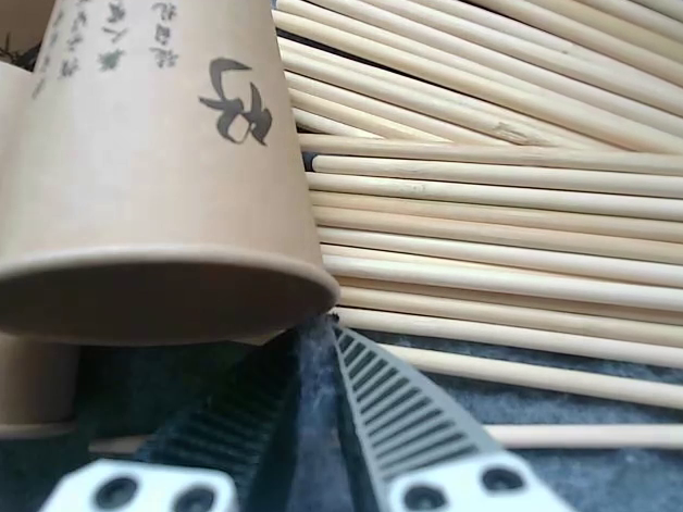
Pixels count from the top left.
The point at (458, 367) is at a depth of 5 in.
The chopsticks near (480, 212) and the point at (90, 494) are 4 in apart.
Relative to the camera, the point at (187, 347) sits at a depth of 6 in.
